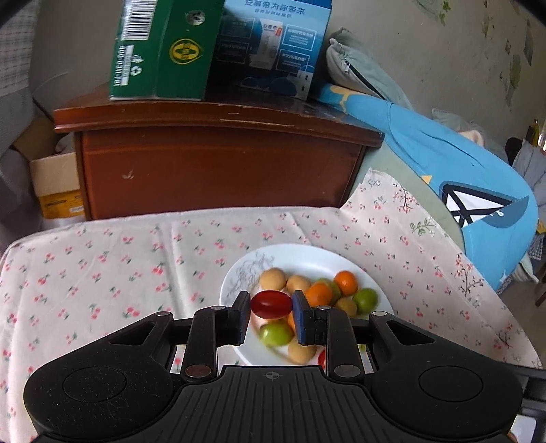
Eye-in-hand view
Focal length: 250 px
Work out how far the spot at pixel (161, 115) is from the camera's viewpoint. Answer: 9.6 inches
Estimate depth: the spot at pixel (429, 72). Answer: 29.9 inches
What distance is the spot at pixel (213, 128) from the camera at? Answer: 11.6 inches
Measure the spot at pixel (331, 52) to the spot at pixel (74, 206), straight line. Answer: 23.4 inches
